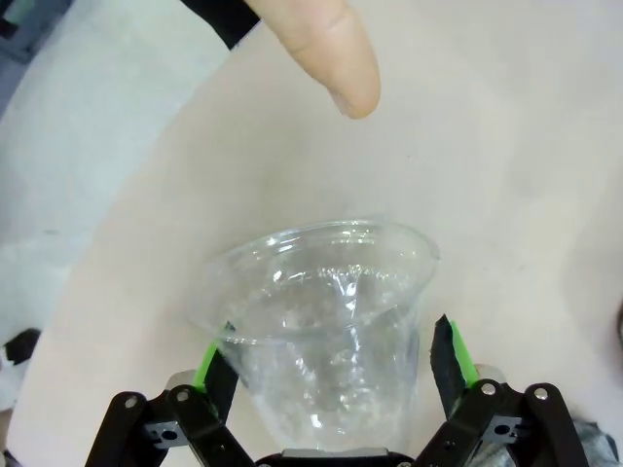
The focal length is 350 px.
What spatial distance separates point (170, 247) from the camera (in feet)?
0.555

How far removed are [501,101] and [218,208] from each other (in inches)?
6.12

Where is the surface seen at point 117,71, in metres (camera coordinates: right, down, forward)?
(-0.684, -0.580, 0.987)

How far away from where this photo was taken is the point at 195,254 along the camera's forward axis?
17.0 centimetres

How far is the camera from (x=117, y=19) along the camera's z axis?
0.953 m

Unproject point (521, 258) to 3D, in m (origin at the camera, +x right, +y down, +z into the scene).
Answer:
(0.112, 0.010, 0.170)

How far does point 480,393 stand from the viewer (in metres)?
0.090

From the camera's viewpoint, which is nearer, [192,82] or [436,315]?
[436,315]

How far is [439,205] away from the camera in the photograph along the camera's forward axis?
0.166 metres

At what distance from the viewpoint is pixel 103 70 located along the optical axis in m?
0.986

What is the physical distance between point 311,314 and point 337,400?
4.0 cm

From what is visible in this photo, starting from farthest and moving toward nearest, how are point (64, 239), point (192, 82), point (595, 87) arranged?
point (64, 239)
point (192, 82)
point (595, 87)

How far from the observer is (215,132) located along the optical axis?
16.0 cm

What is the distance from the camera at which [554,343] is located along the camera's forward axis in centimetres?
17.9

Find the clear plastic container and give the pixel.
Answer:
[327,325]

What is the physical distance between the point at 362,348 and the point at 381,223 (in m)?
0.060

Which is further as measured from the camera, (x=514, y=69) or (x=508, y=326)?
(x=508, y=326)

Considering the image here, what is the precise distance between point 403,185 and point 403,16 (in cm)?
8.9
